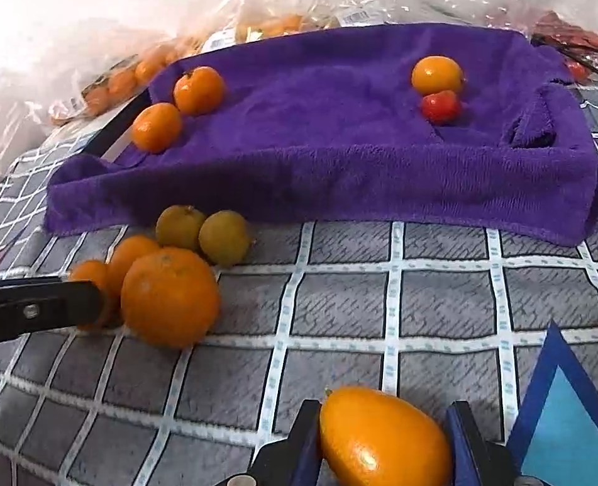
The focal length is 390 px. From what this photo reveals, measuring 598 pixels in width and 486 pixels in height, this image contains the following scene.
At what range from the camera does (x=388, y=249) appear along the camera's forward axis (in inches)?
6.44

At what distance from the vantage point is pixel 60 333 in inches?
7.32

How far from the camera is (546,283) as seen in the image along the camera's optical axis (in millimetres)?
127

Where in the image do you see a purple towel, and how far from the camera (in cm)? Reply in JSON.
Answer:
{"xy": [349, 150], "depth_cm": 15.9}

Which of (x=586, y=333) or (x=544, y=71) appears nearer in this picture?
(x=586, y=333)

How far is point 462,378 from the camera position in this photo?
0.12 metres

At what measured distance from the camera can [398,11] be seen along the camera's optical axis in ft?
1.02

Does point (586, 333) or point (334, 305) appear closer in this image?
point (586, 333)

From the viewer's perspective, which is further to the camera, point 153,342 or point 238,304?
point 238,304

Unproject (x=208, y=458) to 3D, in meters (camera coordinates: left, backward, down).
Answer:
(0.035, -0.117, 0.071)

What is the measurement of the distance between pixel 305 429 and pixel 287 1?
42.8 centimetres

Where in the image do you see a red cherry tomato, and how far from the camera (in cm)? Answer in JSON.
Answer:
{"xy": [441, 106], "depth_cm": 20.4}

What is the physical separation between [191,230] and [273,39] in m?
0.23

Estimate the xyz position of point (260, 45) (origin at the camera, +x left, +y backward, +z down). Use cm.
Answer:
(4.5, -33.0, -18.5)

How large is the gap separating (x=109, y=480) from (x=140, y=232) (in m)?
0.14

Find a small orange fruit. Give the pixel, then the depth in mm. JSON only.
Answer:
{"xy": [436, 73], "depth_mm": 223}

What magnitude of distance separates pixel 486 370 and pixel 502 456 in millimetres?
46

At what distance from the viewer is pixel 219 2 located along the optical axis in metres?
0.39

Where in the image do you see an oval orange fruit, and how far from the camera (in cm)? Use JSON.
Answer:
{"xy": [383, 452], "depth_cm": 8.2}

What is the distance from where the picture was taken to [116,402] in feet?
0.47

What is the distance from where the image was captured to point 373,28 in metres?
0.29
